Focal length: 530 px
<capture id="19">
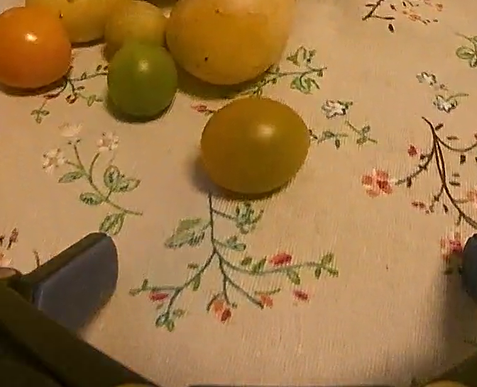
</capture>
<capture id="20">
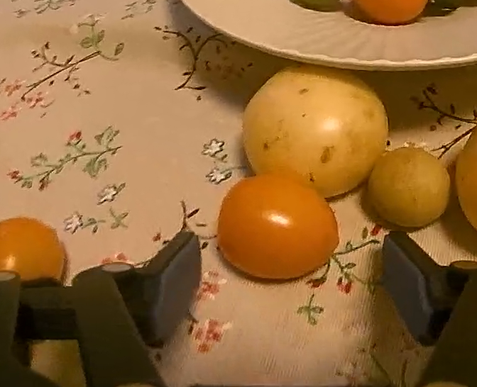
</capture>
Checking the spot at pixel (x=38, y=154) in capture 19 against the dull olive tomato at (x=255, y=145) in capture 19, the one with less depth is the dull olive tomato at (x=255, y=145) in capture 19.
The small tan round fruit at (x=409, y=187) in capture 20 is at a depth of 0.161 m.
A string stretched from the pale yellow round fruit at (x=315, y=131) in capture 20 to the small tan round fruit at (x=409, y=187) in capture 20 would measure 0.035 m.
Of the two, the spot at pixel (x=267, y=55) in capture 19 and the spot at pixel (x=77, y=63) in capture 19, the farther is the spot at pixel (x=77, y=63) in capture 19.
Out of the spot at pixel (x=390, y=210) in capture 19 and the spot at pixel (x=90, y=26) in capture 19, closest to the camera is the spot at pixel (x=390, y=210) in capture 19.
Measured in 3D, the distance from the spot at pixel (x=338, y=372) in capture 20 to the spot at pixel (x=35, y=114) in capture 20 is 0.185 m.
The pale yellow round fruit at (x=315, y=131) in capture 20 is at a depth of 0.167 m.
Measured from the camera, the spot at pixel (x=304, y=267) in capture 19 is 0.149 m away.
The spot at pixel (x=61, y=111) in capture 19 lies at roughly 0.195 m from the camera.
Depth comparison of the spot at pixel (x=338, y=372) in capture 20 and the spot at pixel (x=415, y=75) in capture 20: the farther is the spot at pixel (x=415, y=75) in capture 20.
